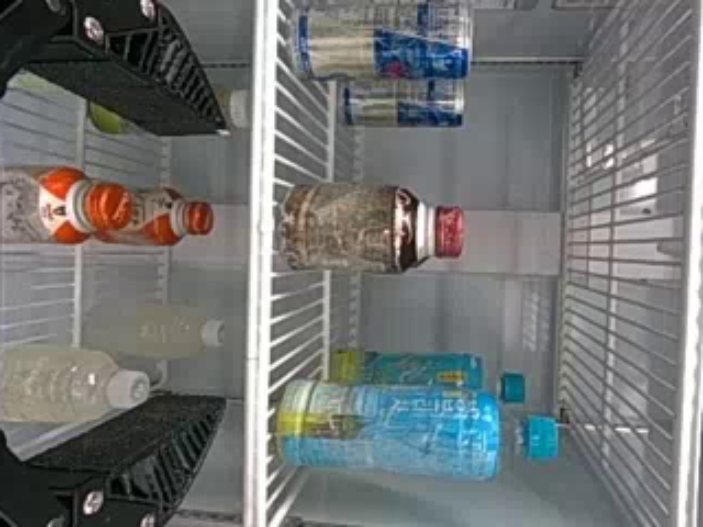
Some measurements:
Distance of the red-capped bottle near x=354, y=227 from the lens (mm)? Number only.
329
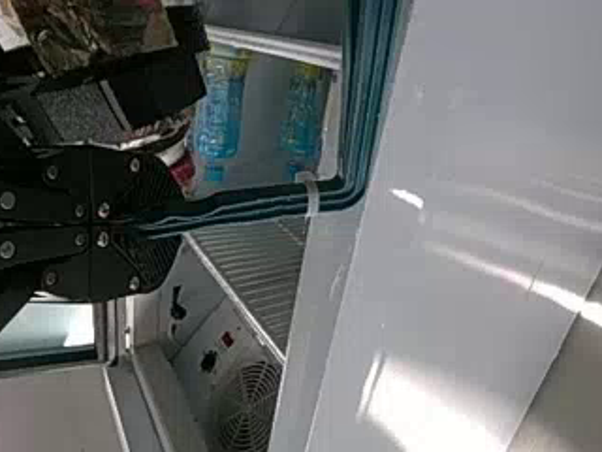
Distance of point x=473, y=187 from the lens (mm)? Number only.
228
